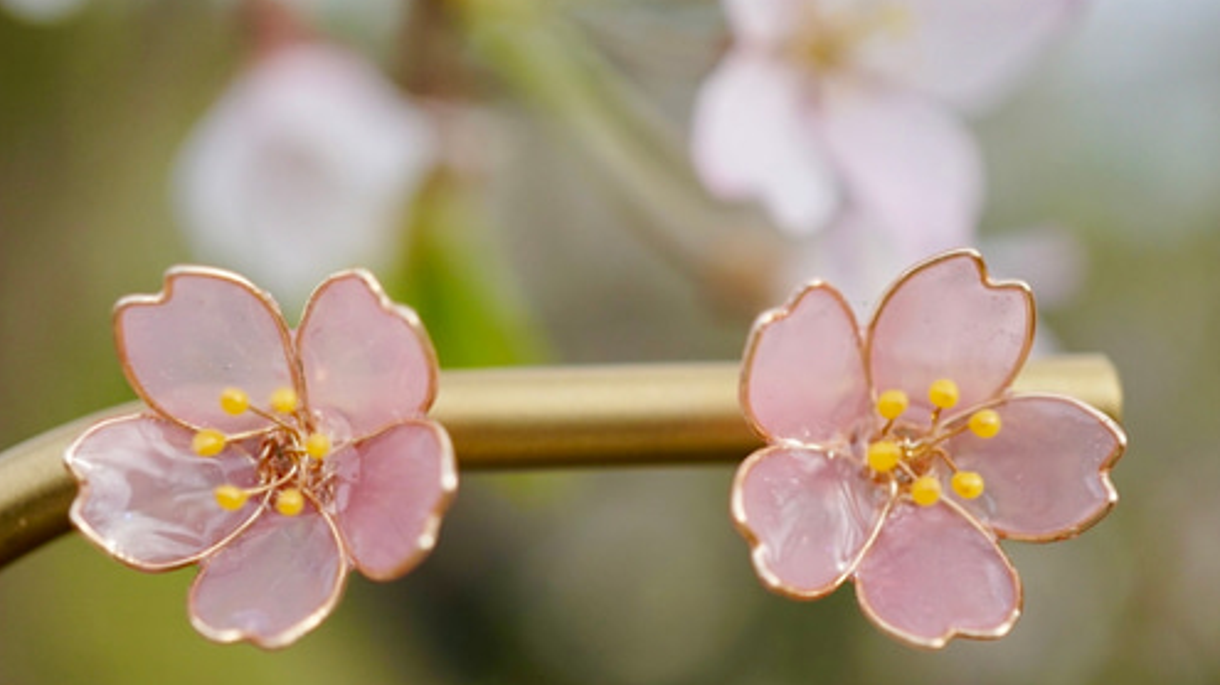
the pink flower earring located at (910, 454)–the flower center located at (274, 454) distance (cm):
3
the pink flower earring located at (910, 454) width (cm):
2
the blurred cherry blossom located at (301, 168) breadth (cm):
2
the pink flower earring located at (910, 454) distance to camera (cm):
10
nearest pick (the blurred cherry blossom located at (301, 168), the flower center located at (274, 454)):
flower center
